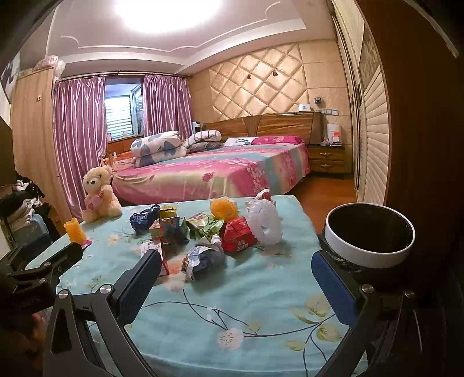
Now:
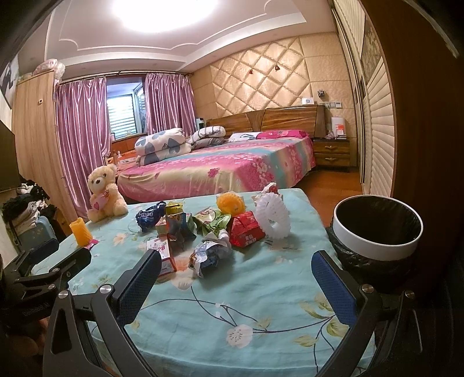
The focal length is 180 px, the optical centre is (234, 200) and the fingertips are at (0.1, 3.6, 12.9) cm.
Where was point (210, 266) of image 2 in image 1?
[202, 270]
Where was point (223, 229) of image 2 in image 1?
[216, 234]
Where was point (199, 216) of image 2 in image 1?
[192, 221]
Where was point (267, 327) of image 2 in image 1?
[257, 331]
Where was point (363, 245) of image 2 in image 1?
[355, 253]
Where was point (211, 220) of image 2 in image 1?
[204, 225]
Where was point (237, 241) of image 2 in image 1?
[229, 246]
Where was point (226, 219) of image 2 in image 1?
[218, 224]
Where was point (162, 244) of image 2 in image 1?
[155, 247]
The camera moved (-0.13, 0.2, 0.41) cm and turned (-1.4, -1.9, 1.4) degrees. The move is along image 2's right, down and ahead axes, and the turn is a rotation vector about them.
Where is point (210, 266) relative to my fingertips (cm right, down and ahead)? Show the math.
Same point in image 1: (202, 270)
Lens distortion: small
With the camera's turn undone = (202, 270) rotated by (1.4, 1.9, -1.4) degrees = (210, 265)
Shift in y = 265 - 266 = -1 px, too small to triangulate
Depth ~ 25.3 cm
Right of the camera ~ -3.6 cm
Down from the camera ~ 9.8 cm
Offset = (right, down, depth) - fingertips = (-3.6, 9.8, 25.3) - (0.1, 3.6, 12.9) = (-3.7, 6.2, 12.4) cm
Between the fingers? no
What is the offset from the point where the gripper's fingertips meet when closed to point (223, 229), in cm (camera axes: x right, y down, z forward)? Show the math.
Same point in image 1: (216, 234)
Lens distortion: small
With the camera's turn undone = (216, 234) rotated by (1.4, 1.9, -1.4) degrees = (223, 230)
Shift in y = 230 - 229 = 1 px, too small to triangulate
Depth ~ 31.2 cm
Right of the camera = (x - centre x) * depth / focal length = (223 - 234) * 31.2 / 180 = -1.9 cm
Down from the camera = (y - centre y) * depth / focal length = (229 - 200) * 31.2 / 180 = 5.0 cm
Offset = (right, down, depth) - fingertips = (-1.9, 5.0, 31.2) - (0.1, 3.6, 12.9) = (-2.0, 1.4, 18.3) cm
Between the fingers? no
